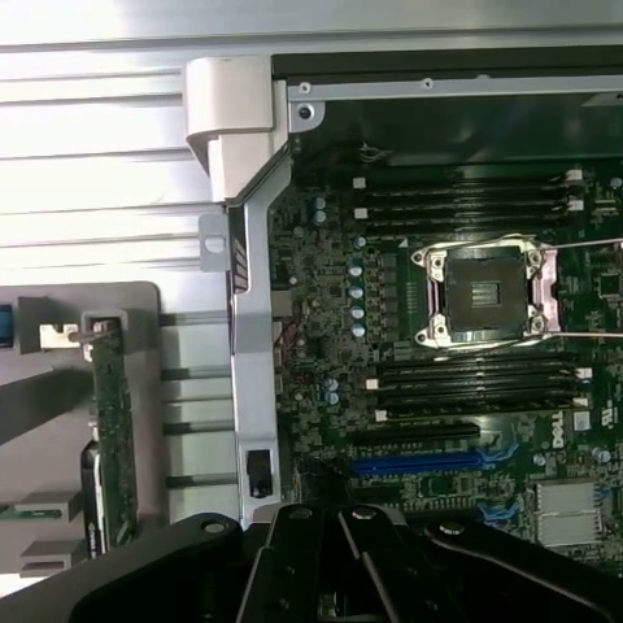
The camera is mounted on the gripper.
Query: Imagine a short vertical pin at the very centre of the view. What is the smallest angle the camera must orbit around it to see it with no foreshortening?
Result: 87°
